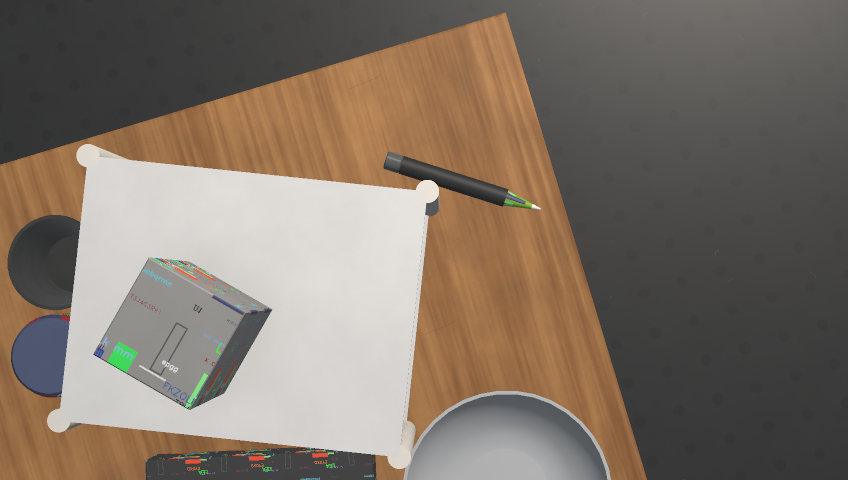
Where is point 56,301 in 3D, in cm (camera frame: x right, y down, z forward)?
(-31.6, 5.3, 169.3)

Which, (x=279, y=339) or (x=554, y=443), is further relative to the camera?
(x=554, y=443)

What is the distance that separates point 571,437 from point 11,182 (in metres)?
0.549

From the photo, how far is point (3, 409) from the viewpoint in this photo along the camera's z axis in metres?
1.758

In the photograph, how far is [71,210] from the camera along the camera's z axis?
1761 mm

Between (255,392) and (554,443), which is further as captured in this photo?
(554,443)

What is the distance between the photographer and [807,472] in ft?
7.912

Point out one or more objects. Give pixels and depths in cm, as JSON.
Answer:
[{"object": "marker", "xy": [454, 181], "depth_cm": 174.2}]

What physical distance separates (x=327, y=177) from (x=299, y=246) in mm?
286

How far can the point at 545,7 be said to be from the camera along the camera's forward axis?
2.428m

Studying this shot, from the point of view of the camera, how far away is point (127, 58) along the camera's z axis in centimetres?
243.1

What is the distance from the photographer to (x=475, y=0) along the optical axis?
242.9 centimetres

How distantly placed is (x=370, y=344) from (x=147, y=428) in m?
0.179

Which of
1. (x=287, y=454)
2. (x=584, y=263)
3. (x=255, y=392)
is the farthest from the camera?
(x=584, y=263)

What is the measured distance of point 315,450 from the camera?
170.7 cm

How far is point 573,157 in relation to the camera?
2424 mm

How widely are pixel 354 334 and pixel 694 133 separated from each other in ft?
3.410

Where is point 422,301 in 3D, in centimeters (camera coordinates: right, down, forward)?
(-0.1, 5.5, 175.6)
